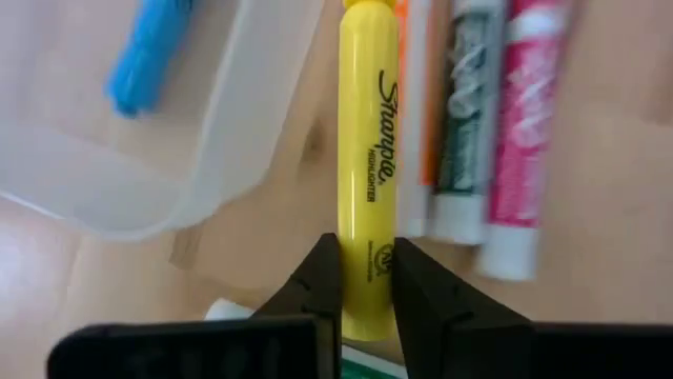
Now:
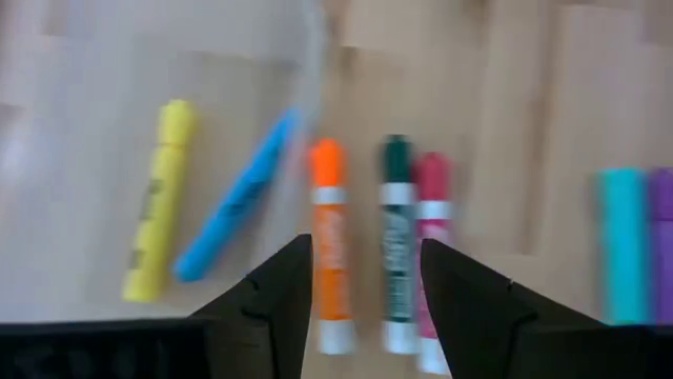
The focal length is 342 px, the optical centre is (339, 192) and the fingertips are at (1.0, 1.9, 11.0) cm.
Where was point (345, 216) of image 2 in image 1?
[408, 17]
